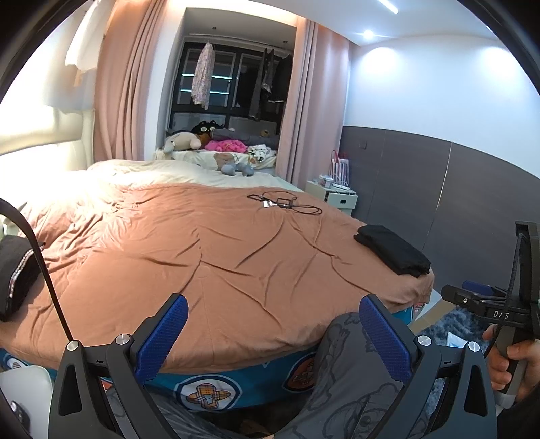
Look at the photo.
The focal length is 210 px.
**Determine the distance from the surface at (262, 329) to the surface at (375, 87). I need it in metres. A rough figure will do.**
2.2

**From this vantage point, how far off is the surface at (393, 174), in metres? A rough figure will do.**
1.5

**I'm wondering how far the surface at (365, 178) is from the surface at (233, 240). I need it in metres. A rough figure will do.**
1.6

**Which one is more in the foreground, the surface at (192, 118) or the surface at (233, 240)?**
surface at (233, 240)

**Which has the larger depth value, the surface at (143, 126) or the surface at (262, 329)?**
surface at (143, 126)

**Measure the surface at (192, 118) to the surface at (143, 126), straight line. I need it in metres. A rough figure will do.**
0.9

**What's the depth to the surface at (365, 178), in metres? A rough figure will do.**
1.8

